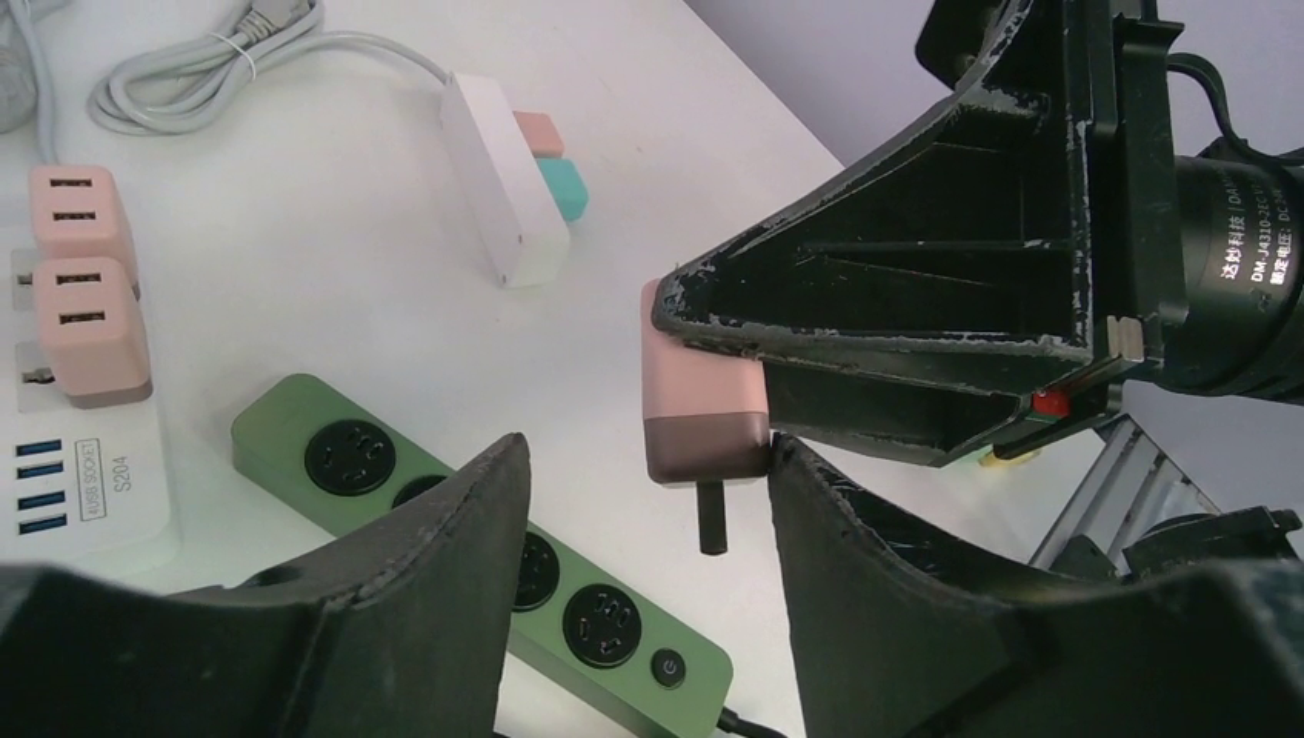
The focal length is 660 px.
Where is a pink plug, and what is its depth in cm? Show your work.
Position in the image: (703, 403)
Edge pixels: (643, 418), (768, 416)
Apparent size = √((768 − 643)² + (418 − 416)²) = 125 px
Real size ≈ 2.6 cm
Depth = focal length × real size ÷ apparent size = 660 × 2.6 ÷ 125 = 13.7 cm
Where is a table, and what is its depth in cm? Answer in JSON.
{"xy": [308, 277], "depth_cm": 36.3}
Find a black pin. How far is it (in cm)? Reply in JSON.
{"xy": [712, 521], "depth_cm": 14.5}
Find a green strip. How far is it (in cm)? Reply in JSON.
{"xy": [346, 455], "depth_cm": 28.7}
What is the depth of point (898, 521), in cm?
9.4
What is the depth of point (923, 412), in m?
0.18
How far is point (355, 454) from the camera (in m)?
0.29
